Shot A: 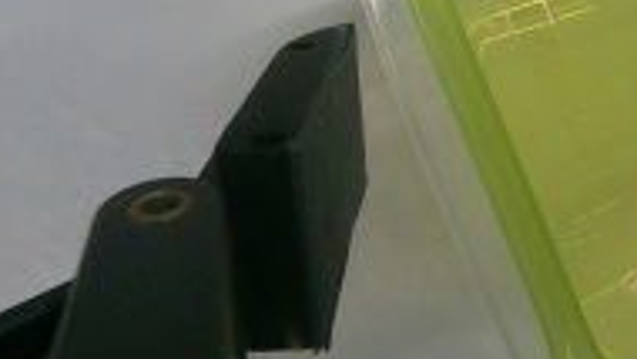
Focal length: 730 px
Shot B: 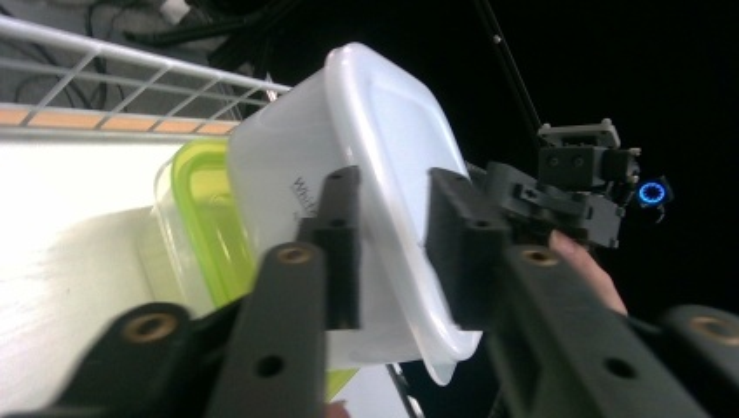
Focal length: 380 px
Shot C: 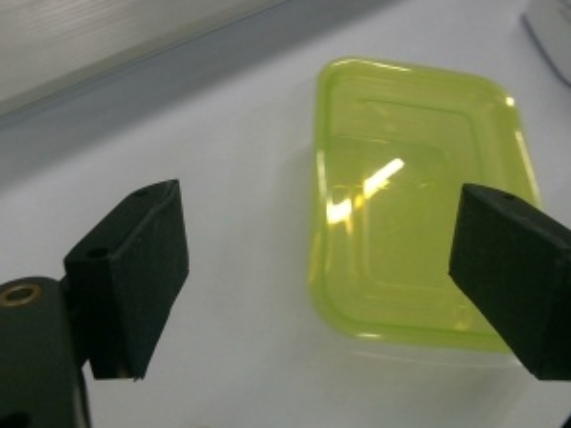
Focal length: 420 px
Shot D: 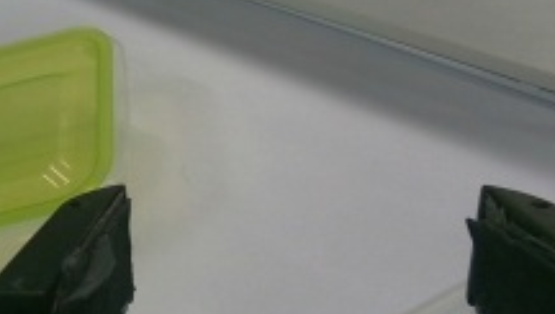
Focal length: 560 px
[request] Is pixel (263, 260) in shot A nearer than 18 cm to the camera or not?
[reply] yes
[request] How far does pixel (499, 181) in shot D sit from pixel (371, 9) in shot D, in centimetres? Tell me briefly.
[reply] The distance is about 11.8 cm.
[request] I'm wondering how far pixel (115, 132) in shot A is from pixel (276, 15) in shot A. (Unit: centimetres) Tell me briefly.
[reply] Roughly 3.8 cm in a straight line.
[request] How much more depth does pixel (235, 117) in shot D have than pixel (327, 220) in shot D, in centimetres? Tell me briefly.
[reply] About 4.7 cm further away.
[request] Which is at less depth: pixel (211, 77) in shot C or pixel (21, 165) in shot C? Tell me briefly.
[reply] Pixel (21, 165) in shot C is nearer.
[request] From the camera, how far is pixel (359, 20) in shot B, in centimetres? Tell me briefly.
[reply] About 133.4 cm.
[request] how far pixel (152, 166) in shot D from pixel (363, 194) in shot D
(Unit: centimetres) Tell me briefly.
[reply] Roughly 10.2 cm.
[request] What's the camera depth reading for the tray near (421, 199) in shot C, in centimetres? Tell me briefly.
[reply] 24.4 cm, roughly.
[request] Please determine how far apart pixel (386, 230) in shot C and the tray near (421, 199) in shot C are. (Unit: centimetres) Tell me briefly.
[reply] I get 3.1 cm.
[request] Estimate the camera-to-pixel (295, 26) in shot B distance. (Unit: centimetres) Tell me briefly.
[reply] About 144.5 cm from the camera.
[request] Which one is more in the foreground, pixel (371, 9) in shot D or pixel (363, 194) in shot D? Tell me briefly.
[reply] Going with pixel (363, 194) in shot D.
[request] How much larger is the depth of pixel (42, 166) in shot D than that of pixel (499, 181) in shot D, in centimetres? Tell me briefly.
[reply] 3.8 cm.
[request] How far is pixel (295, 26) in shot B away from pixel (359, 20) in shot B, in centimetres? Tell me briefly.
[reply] About 27.5 cm.
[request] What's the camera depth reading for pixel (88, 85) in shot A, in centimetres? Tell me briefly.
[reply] 14.3 cm from the camera.
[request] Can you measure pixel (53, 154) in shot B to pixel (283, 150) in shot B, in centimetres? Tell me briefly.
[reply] roughly 9.4 cm
